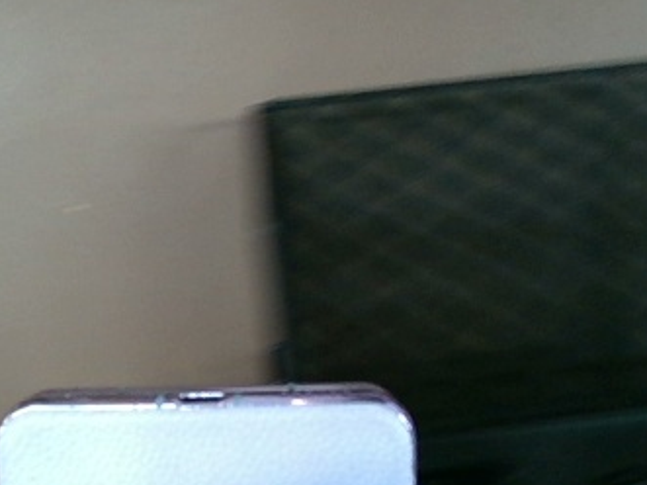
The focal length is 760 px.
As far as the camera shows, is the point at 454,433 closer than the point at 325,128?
Yes

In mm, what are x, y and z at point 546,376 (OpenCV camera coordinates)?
(129, 78, 447)

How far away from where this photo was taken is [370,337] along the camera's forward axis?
0.437 meters

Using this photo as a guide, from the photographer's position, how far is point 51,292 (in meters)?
0.422

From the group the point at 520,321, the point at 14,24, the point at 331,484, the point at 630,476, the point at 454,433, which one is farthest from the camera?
the point at 520,321

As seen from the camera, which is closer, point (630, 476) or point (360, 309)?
point (630, 476)

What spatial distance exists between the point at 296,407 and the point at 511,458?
0.207m

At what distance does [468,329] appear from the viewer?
44.1cm

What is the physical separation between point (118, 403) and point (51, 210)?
0.998 ft

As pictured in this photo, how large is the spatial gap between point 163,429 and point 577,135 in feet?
1.158

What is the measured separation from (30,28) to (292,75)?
0.473 feet

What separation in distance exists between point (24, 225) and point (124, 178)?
0.206ft

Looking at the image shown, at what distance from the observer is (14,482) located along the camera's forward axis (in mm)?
138

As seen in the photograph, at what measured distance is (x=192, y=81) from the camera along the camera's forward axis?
1.355ft

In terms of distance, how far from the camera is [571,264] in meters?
0.441

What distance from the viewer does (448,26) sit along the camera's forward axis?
0.420m

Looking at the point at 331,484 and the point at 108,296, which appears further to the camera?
the point at 108,296

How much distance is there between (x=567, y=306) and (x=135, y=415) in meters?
0.353

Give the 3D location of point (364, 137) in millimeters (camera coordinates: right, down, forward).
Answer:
(22, -57, 421)

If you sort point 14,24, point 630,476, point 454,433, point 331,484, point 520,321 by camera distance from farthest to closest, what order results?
point 520,321, point 14,24, point 630,476, point 454,433, point 331,484

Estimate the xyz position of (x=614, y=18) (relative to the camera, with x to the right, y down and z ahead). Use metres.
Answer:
(0.158, -0.122, 0.426)

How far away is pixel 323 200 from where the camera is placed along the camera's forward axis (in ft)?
1.391

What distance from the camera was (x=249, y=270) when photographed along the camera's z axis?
42.9cm
